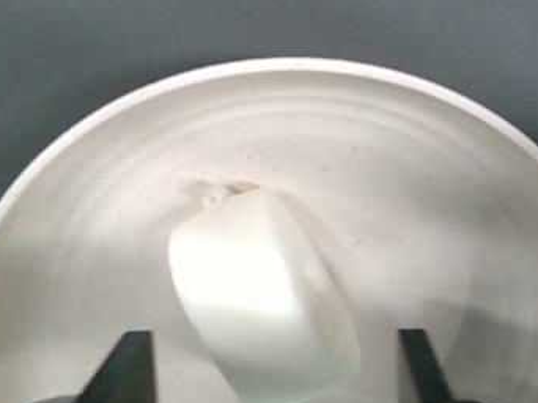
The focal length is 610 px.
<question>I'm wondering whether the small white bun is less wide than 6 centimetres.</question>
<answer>yes</answer>
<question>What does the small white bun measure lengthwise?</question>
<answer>approx. 6.2 centimetres</answer>
